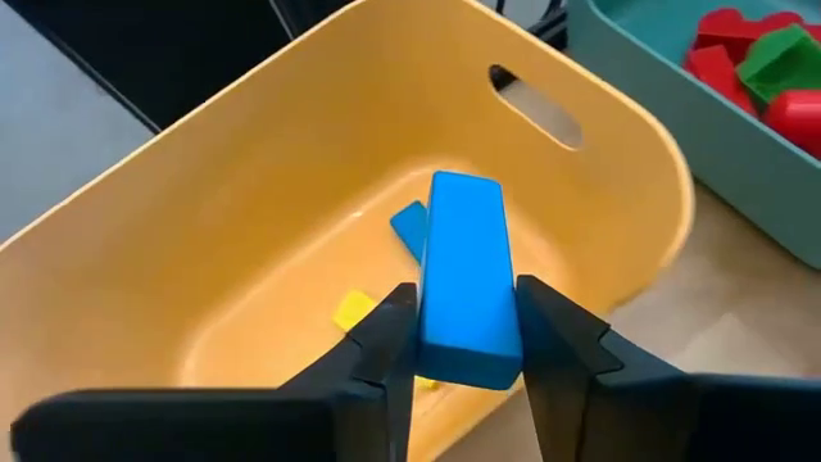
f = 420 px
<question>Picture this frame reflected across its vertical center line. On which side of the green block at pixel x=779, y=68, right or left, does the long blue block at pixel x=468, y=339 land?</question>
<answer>right</answer>
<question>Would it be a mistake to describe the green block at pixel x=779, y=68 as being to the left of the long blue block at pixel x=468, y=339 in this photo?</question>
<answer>yes</answer>
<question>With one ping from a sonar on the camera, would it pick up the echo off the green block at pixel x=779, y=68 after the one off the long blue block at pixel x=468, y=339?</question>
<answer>yes</answer>
